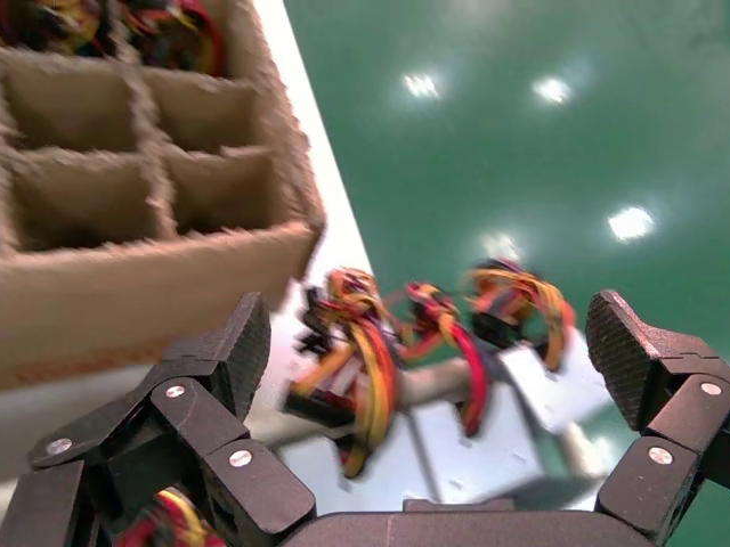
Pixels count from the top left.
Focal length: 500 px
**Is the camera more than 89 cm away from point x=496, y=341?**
No

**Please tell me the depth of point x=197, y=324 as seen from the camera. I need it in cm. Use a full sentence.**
The distance from the camera to point x=197, y=324 comes out to 40.9 cm.

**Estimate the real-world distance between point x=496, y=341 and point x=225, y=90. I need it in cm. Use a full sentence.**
In the real scene, point x=496, y=341 and point x=225, y=90 are separated by 29.3 cm, point to point.

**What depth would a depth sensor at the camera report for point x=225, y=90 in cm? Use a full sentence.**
The camera depth at point x=225, y=90 is 40.8 cm.

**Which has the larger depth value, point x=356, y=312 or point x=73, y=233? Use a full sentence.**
Between point x=73, y=233 and point x=356, y=312, the one that lies farther from the camera is point x=73, y=233.

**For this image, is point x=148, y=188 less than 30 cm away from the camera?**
No

